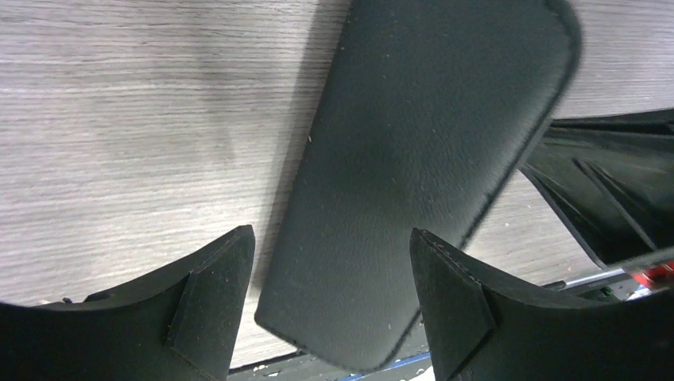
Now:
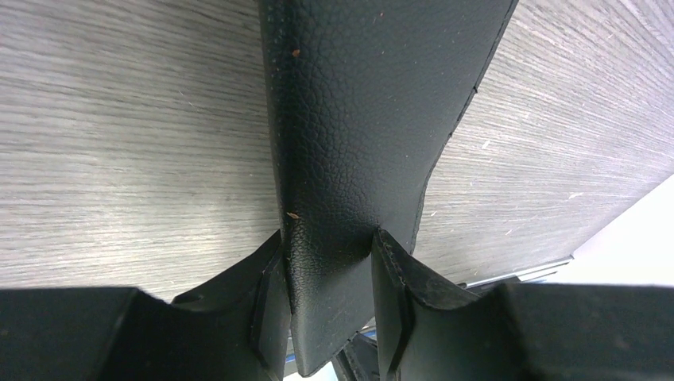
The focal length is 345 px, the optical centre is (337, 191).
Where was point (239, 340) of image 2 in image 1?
on the gripper
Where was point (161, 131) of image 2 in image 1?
[222, 184]
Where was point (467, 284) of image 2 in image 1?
[567, 282]
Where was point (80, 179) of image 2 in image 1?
[184, 224]
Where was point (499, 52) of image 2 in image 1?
hidden
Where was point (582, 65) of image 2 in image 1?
hidden
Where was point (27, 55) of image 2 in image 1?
[147, 159]
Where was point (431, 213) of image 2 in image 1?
hidden
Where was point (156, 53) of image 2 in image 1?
[207, 140]
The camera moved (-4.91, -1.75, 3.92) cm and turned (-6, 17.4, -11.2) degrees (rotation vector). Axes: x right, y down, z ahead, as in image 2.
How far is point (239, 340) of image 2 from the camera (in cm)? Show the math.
In image 1: it moves with the camera, so can't triangulate
Estimated depth ≈ 6.4 cm
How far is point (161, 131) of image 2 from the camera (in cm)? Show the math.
In image 1: (222, 184)
Lens distortion: small
Without the rotation = (222, 184) rotated by (6, -17.4, 11.2) degrees = (95, 105)
Shift in x = 95 − 161 = -66 px
Pixels from centre = 95 − 337 = -242 px
Depth = (focal length × move right − pixels from centre × move ahead) / shift = (345 × (-4.91) − (-242) × 3.92) / (-66) = (-1693.95 − (-948.64)) / (-66) = -745.31 / (-66) = 11.3 cm
